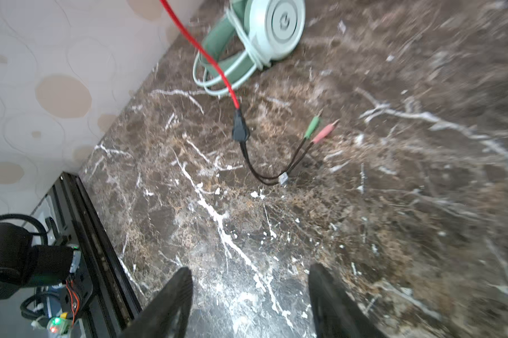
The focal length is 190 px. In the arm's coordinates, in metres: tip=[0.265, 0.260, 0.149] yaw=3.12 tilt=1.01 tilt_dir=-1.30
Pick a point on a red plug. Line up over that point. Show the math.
Red plug: at (329, 128)
Going straight down, the gripper lands at: (302, 273)
Offset right in the picture ≈ 0.059 m
Offset up in the picture ≈ 0.161 m
Picture right, in the arm's axes = (cos(yaw), sin(yaw)) = (cos(3.12), sin(3.12)) = (-1.000, 0.022)
Picture up, in the arm's axes = (-sin(yaw), cos(yaw)) = (-0.022, -1.000)
Move = offset right * picture right + offset up * picture up = 0.059 * (-1.000, 0.022) + 0.161 * (-0.022, -1.000) = (-0.063, -0.160) m
Goal = tip + move = (0.265, 0.260) + (-0.063, -0.160) = (0.202, 0.100) m
Distance to move = sqrt((-0.063)^2 + (-0.160)^2) = 0.172 m
Already lined up (within 0.02 m)? 0.172 >= 0.02, so no
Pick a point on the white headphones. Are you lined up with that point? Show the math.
White headphones: at (267, 22)
Going straight down, the gripper lands at: (302, 273)
Offset right in the picture ≈ 0.005 m (as if seen from straight overhead; perspective puts the point's pixel left of the landing spot)
Offset up in the picture ≈ 0.306 m
Picture right, in the arm's axes = (cos(yaw), sin(yaw)) = (cos(3.12), sin(3.12)) = (-1.000, 0.022)
Picture up, in the arm's axes = (-sin(yaw), cos(yaw)) = (-0.022, -1.000)
Move = offset right * picture right + offset up * picture up = 0.005 * (-1.000, 0.022) + 0.306 * (-0.022, -1.000) = (-0.012, -0.306) m
Goal = tip + move = (0.265, 0.260) + (-0.012, -0.306) = (0.253, -0.046) m
Distance to move = sqrt((-0.012)^2 + (-0.306)^2) = 0.306 m
Lined up (within 0.02 m)? 0.306 >= 0.02, so no
